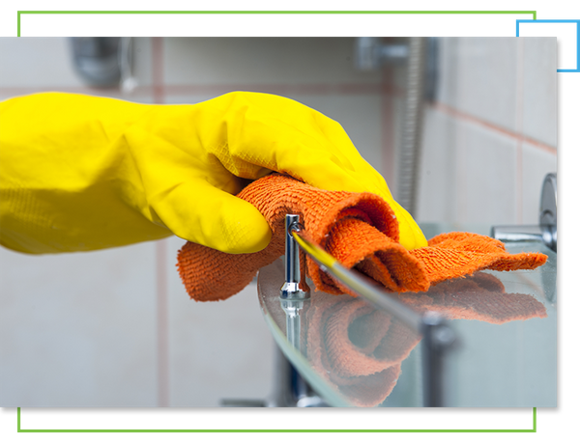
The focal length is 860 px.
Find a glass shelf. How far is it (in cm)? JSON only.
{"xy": [394, 354], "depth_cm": 47.3}
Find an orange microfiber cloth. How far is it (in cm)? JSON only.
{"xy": [342, 240], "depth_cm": 50.8}
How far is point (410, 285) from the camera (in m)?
0.520
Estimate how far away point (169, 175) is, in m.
0.619
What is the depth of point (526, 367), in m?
0.470
